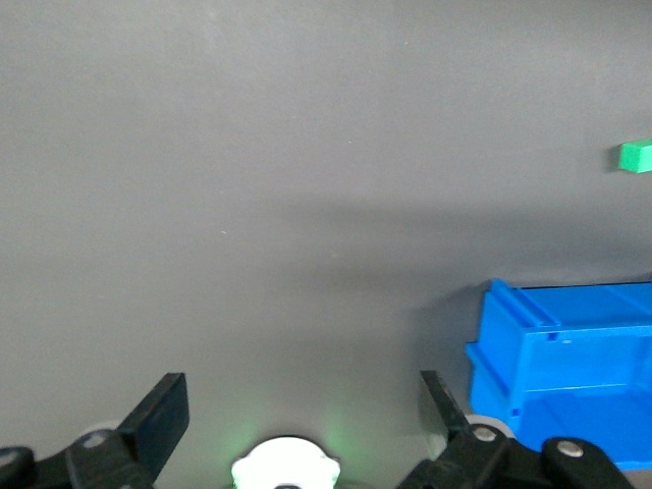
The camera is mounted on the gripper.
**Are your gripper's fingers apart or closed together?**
The gripper's fingers are spread apart.

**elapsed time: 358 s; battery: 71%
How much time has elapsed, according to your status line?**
358 s

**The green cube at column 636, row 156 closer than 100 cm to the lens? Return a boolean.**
true

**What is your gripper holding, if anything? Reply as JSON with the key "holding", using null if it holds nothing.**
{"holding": null}

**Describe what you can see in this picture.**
A plain grey surface with a blue plastic bin at the right, a small green block at the right edge above it, and two black gripper fingers with a bright white rounded part between them at the bottom.

